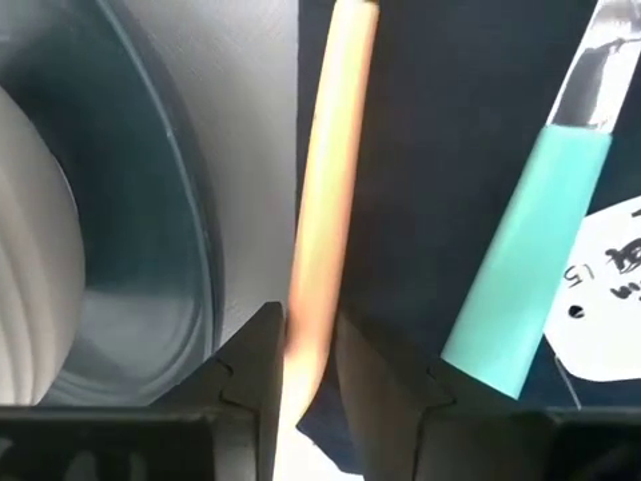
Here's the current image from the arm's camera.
In the tool frame, the orange-handled utensil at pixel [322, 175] is offset from the fingertips by 1 millimeter to the right, 37 millimeters up and 5 millimeters back.
Compared with the fingertips, the turquoise handle sits off to the side by 37 millimeters to the right.
